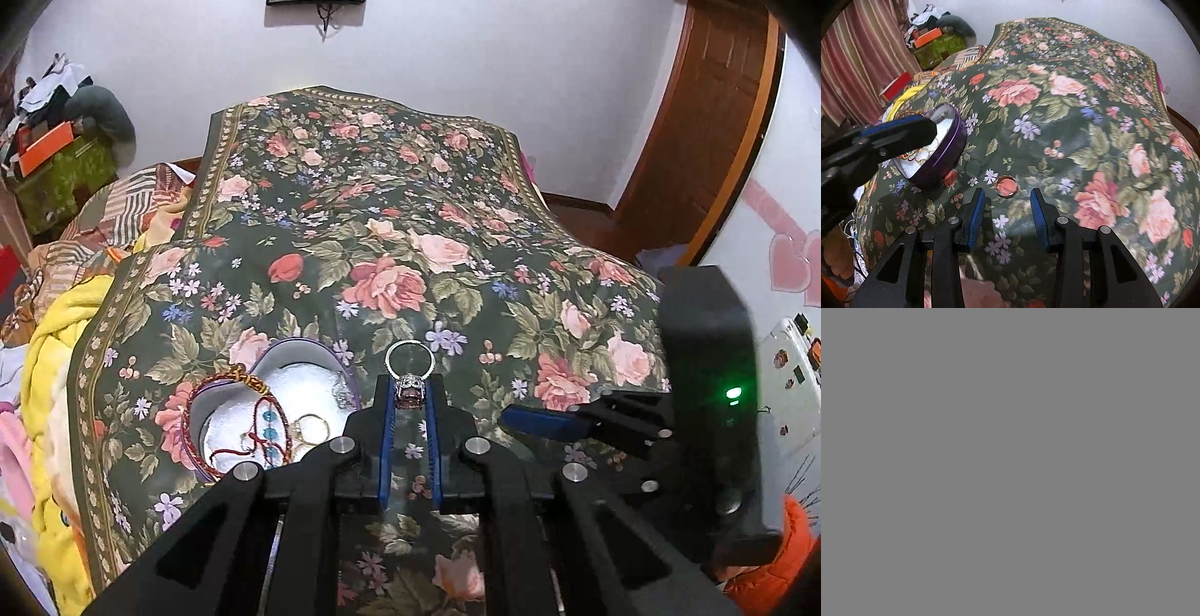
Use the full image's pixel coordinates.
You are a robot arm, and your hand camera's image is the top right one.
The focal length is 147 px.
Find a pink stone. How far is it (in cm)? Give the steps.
Pixel: (1006, 186)
Endpoints: (996, 191), (1016, 181)
Size in pixels = √((1016 - 996)² + (191 - 181)²) = 22 px
Real size ≈ 2.1 cm
Distance = focal length · real size / size in pixels = 147 · 2.1 / 22 = 14.0 cm
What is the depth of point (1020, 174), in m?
0.139
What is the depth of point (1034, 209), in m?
0.103
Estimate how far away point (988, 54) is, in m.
0.411
